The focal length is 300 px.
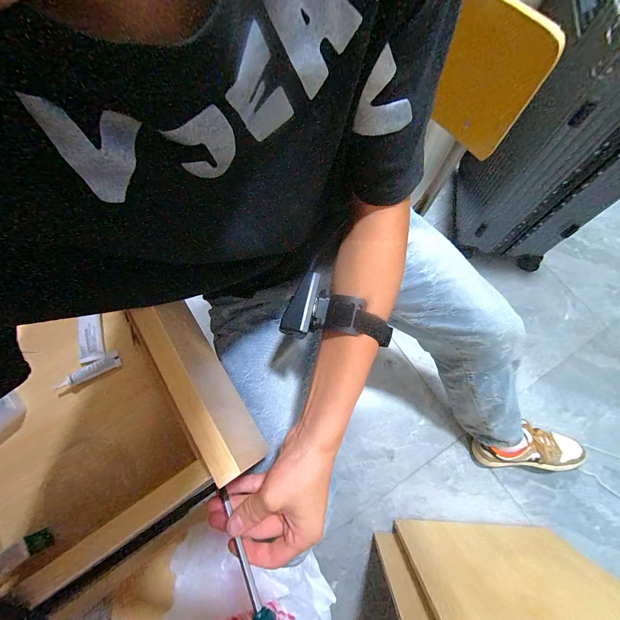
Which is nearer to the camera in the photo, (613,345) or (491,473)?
(491,473)

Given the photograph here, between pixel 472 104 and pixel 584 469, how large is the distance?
95.2 cm

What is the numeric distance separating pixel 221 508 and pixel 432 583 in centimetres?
53.9

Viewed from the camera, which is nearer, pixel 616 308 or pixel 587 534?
pixel 587 534

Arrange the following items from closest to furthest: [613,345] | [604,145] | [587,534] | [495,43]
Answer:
1. [495,43]
2. [604,145]
3. [587,534]
4. [613,345]

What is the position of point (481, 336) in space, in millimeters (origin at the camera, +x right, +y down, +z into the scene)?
(297, 46, 518)

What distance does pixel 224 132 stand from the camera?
17.4 cm

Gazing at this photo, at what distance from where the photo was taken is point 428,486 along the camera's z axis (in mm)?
814

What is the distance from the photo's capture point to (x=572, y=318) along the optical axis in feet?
3.113

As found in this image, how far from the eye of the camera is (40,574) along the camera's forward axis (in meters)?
0.206

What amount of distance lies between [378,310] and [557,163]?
64.4cm

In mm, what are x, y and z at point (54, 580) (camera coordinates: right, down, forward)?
(-176, 186, 206)

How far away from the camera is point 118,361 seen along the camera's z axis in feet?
1.112

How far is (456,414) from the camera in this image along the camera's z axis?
2.635ft

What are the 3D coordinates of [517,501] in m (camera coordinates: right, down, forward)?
(0.555, 0.512, 0.799)

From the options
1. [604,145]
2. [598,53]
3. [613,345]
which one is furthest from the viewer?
[613,345]

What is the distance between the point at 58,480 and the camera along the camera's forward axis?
0.983 feet

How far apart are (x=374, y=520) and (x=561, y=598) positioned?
0.370m

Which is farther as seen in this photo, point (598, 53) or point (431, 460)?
point (431, 460)

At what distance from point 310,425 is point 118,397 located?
0.217 m

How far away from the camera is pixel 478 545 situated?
0.701m

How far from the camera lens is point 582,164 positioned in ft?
2.000

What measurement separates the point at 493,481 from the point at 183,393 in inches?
36.86
